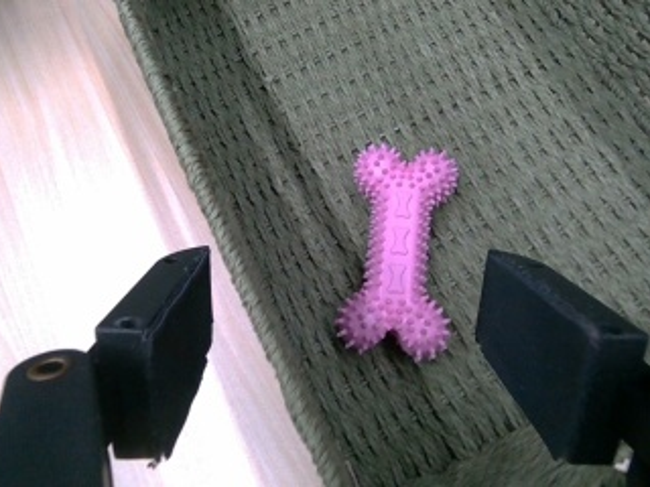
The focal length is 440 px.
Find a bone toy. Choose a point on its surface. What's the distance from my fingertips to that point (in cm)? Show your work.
Where the fingertips would meet: at (336, 269), depth ≈ 11.2 cm
Bone toy: at (405, 187), depth ≈ 24.0 cm
Forward = object depth - fingertip depth = 24.0 - 11.2 = 12.8 cm
Right of the fingertips ≈ 4.7 cm
Down from the fingertips ≈ -3.7 cm
Distance = sqrt(forward^2 + right^2 + down^2) = sqrt(12.8^2 + 4.7^2 + (-3.7)^2) = 14.1 cm
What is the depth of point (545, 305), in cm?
7.8
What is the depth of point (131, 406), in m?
0.070
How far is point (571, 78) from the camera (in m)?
0.282
